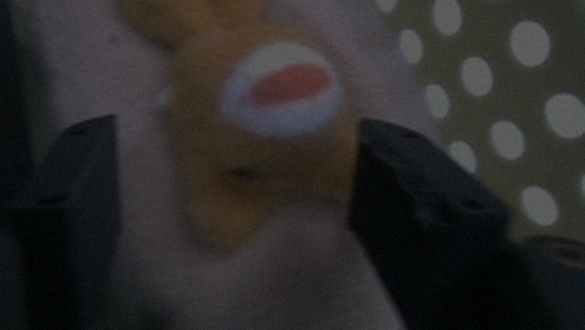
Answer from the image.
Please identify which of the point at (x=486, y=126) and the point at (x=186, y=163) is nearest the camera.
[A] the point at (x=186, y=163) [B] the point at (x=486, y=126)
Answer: A
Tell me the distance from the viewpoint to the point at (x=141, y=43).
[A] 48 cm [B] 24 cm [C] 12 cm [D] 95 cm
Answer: C
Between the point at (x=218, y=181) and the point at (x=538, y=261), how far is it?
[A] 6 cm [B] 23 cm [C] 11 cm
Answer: A
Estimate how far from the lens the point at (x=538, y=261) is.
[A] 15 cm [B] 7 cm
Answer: B
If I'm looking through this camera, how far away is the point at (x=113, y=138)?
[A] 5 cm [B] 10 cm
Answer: B
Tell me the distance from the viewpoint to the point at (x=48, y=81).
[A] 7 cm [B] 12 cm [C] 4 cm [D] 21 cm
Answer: B
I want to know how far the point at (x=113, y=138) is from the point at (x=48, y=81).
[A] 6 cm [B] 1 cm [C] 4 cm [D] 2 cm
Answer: C
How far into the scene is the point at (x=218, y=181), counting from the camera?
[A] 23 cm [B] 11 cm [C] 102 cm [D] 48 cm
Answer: B
